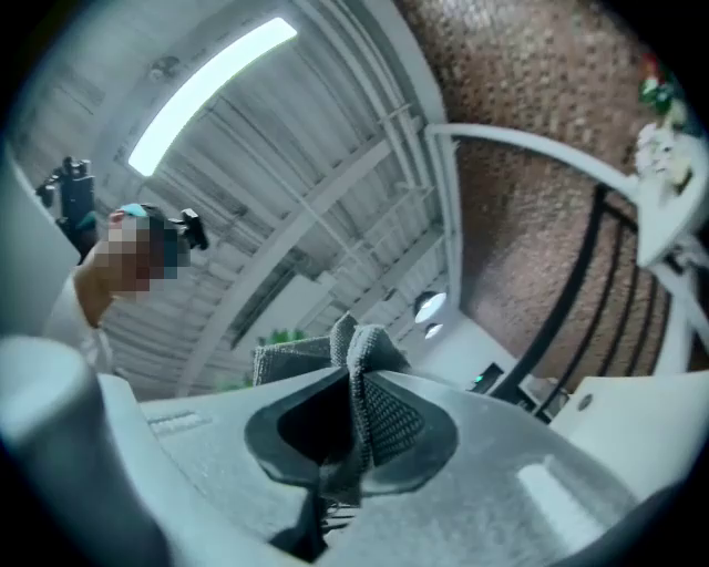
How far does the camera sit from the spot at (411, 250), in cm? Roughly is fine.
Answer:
about 288 cm
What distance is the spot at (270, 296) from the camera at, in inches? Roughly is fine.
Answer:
about 71 in
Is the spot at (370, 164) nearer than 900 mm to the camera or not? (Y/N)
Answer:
N
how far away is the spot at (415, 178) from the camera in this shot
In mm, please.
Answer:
about 1758 mm
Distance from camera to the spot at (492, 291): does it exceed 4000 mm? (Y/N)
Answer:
N
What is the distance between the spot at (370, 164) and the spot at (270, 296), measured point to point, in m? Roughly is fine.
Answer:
about 1.75 m
